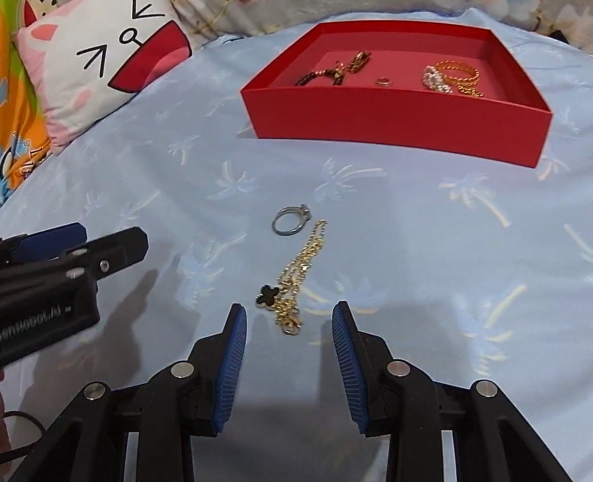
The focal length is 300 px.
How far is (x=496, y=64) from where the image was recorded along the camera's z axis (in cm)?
25.1

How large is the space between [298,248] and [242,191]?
0.07 m

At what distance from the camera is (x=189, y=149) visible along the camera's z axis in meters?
0.28

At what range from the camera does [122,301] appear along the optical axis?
171 millimetres

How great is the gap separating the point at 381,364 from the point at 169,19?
26.16 inches

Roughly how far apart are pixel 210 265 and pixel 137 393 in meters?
0.11

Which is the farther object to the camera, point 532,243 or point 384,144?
point 384,144

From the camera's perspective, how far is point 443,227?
0.522ft

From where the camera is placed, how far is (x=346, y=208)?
18.3 centimetres

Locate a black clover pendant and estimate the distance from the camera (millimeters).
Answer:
[268,296], 153 millimeters

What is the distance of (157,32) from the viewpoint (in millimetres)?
430

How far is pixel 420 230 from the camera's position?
0.16m

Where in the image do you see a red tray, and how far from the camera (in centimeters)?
(384, 117), 19.5 centimeters

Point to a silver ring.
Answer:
[291,219]

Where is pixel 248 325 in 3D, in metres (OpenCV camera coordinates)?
(-0.024, 0.043, 0.146)

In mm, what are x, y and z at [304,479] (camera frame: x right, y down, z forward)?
(4, 97, 94)

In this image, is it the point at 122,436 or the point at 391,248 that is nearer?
the point at 122,436

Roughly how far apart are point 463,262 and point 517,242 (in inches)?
1.61

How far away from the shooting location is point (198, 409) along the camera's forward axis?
0.07 meters
